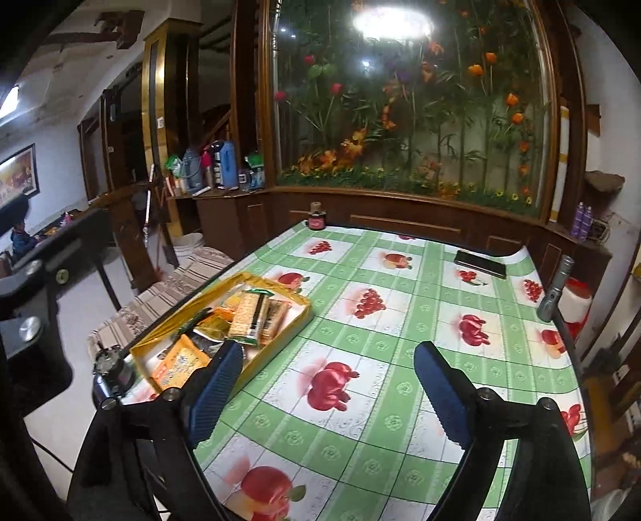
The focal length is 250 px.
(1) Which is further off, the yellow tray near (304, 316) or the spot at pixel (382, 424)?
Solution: the yellow tray near (304, 316)
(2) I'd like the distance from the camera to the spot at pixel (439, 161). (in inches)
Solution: 48.0 inches
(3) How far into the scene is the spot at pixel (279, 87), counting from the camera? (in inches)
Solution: 48.8 inches
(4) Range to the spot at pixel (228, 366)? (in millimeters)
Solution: 92 millimeters
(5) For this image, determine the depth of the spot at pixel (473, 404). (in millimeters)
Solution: 63 millimeters
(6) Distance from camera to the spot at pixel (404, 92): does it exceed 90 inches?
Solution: no
